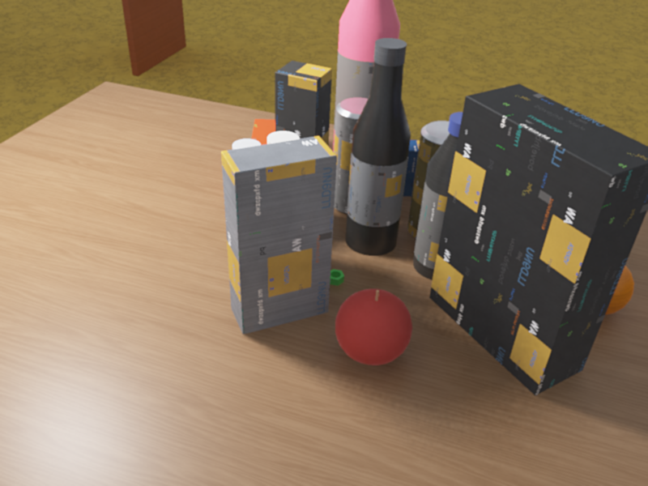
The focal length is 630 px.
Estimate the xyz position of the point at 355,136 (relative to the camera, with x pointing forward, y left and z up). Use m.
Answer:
(0.647, -0.032, 0.109)

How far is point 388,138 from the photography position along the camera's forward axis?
630 millimetres

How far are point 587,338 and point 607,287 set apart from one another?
58 millimetres

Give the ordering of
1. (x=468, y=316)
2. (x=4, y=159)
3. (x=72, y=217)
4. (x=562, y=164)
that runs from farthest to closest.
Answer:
(x=4, y=159), (x=72, y=217), (x=468, y=316), (x=562, y=164)

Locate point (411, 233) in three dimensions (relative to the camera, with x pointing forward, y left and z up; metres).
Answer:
(0.741, -0.102, 0.011)

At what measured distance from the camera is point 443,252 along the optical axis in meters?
0.615

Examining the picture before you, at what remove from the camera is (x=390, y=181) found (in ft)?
2.162

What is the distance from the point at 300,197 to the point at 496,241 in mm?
172

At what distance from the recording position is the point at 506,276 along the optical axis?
0.546 m

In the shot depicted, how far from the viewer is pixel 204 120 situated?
0.976m

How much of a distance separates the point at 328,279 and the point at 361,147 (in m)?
0.141

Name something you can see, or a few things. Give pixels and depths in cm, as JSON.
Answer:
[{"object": "box", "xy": [537, 230], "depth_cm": 50.0}]

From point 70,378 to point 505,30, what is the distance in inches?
141.18

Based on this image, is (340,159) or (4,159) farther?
(4,159)

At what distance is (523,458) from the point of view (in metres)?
0.506

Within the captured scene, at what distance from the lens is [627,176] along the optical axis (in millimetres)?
436

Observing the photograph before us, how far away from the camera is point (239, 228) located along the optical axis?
0.532m

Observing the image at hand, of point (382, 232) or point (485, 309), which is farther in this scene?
point (382, 232)
